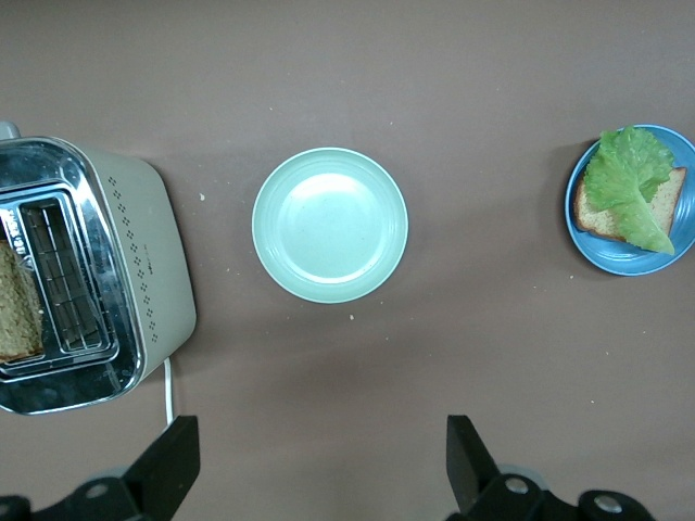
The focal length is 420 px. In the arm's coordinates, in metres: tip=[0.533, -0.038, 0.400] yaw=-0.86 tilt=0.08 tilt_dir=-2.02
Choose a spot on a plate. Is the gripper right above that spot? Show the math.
Plate: at (329, 227)
Going straight down, the gripper lands at: (333, 263)
Gap right in the picture ≈ -0.004 m
Gap up in the picture ≈ 0.049 m
Picture right, in the arm's axes = (cos(yaw), sin(yaw)) = (cos(-0.86), sin(-0.86)) = (0.652, -0.758)
Picture up, in the arm's axes = (-sin(yaw), cos(yaw)) = (0.758, 0.652)
Move = gap right × picture right + gap up × picture up = -0.004 × (0.652, -0.758) + 0.049 × (0.758, 0.652) = (0.035, 0.035) m
New position = tip + move = (0.533, -0.038) + (0.035, 0.035) = (0.568, -0.003) m
Distance to move = √(0.035² + 0.035²) = 0.049 m
Lined up (within 0.02 m)? 0.049 ≥ 0.02, so no
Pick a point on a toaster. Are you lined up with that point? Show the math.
Toaster: at (90, 232)
Going straight down, the gripper lands at: (333, 263)
Gap right in the picture ≈ -0.212 m
Gap up in the picture ≈ 0.061 m
Picture right, in the arm's axes = (cos(yaw), sin(yaw)) = (cos(-0.86), sin(-0.86)) = (0.652, -0.758)
Picture up, in the arm's axes = (-sin(yaw), cos(yaw)) = (0.758, 0.652)
Move = gap right × picture right + gap up × picture up = -0.212 × (0.652, -0.758) + 0.061 × (0.758, 0.652) = (-0.092, 0.200) m
New position = tip + move = (0.533, -0.038) + (-0.092, 0.200) = (0.441, 0.162) m
Distance to move = √((-0.092)² + 0.200²) = 0.220 m
Lined up (within 0.02 m)? 0.220 ≥ 0.02, so no
